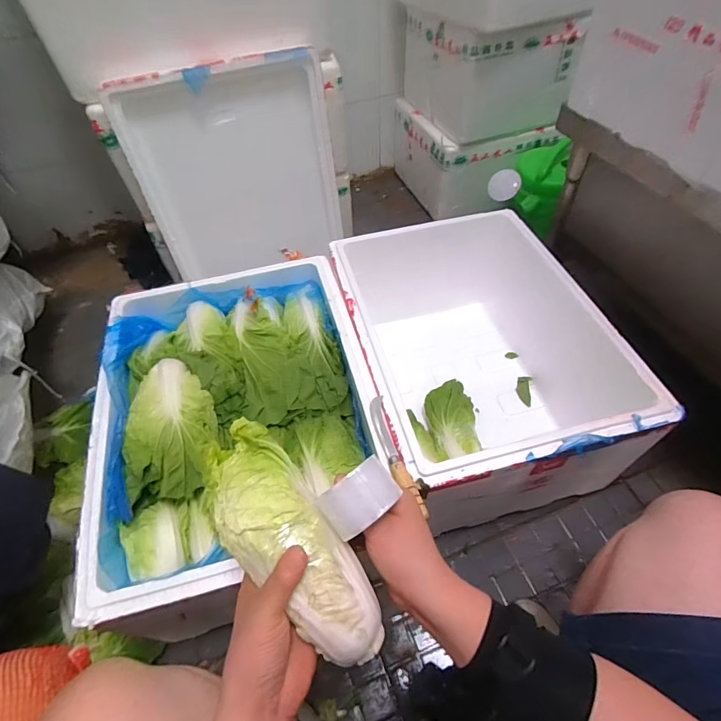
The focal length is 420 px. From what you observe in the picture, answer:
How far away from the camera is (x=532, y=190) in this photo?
125.5 centimetres

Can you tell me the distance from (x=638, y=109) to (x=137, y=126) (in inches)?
36.34

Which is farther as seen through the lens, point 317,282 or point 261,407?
point 317,282

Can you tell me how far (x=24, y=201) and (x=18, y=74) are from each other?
1.130ft

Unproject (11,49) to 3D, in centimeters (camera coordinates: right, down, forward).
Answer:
(-92.1, -82.2, 111.6)

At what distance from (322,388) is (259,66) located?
2.217 ft

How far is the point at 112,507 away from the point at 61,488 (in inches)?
18.00

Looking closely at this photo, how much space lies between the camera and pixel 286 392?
0.769 m

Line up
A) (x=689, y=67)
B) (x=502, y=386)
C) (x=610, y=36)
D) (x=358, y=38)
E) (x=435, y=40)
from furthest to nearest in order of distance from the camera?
1. (x=358, y=38)
2. (x=435, y=40)
3. (x=502, y=386)
4. (x=610, y=36)
5. (x=689, y=67)

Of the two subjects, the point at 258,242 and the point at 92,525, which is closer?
the point at 92,525

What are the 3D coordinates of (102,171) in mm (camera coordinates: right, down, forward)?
(-846, -618, 1384)

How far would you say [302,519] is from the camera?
0.345 meters

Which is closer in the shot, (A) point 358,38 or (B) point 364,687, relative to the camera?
(B) point 364,687

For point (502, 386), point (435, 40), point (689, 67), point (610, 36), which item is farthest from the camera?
point (435, 40)

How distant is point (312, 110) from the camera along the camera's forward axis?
97.3cm

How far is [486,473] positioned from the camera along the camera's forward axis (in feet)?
2.016

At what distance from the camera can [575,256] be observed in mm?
994

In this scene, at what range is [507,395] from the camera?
1033 mm

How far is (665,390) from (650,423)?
0.067 metres

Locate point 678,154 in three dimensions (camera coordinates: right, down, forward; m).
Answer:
(0.476, -0.309, 0.633)

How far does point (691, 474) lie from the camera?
84.6 centimetres

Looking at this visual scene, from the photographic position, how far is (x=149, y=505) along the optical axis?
0.625 m

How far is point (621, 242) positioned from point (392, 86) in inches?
40.48
